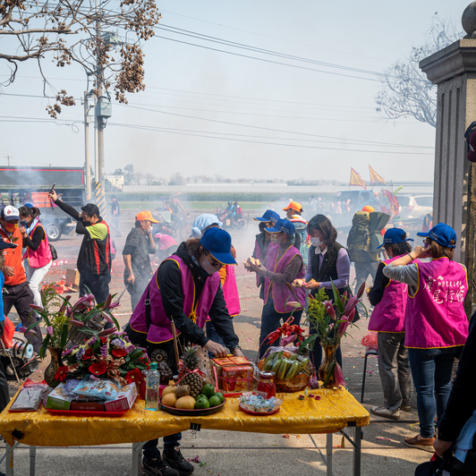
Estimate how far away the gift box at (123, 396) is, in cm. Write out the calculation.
Opposite edges: (105, 410), (135, 385)
True size ≈ 23.2 cm
Size in the image = √((135 - 105)² + (410 - 385)²) = 39 px
Focal length ≈ 490 px
Distance from the camera = focal length · true size / size in the image = 490 · 23.2 / 39 = 291.5 cm
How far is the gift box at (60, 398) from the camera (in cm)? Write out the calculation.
Opposite edges: (46, 398), (72, 398)
True size ≈ 15.3 cm
Size in the image = 72 - 46 = 26 px
Distance from the camera = focal length · true size / size in the image = 490 · 15.3 / 26 = 288.3 cm
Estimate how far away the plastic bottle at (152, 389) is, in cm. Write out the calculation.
Opposite edges: (153, 362), (151, 410)
True size ≈ 29.6 cm
Size in the image = √((153 - 151)² + (410 - 362)²) = 48 px
Distance from the camera = focal length · true size / size in the image = 490 · 29.6 / 48 = 302.2 cm
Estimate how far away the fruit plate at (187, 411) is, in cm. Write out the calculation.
Opposite edges: (161, 409), (223, 408)
True size ≈ 36.5 cm
Size in the image = √((223 - 161)² + (409 - 408)²) = 62 px
Distance from the camera = focal length · true size / size in the image = 490 · 36.5 / 62 = 288.5 cm
